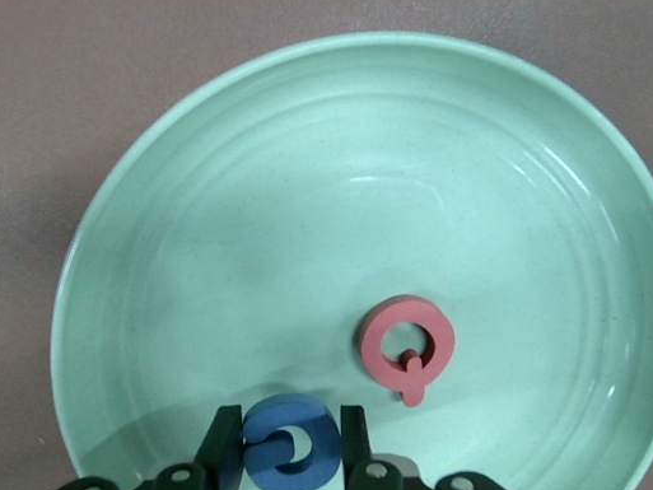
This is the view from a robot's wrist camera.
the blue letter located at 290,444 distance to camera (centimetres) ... 14.9
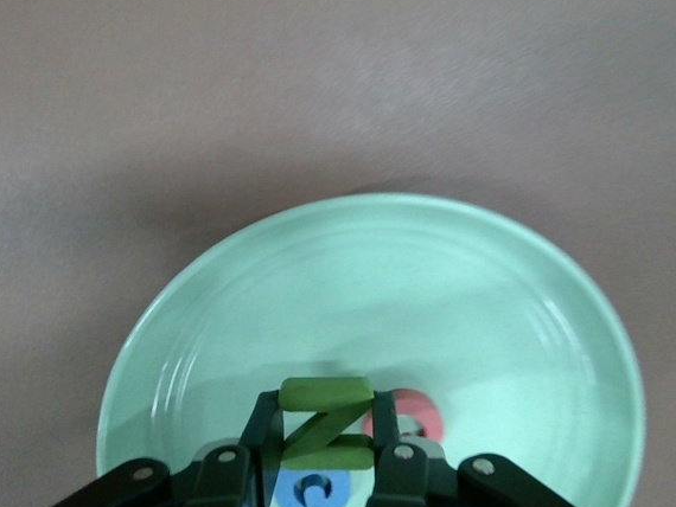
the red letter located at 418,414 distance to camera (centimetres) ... 18.1
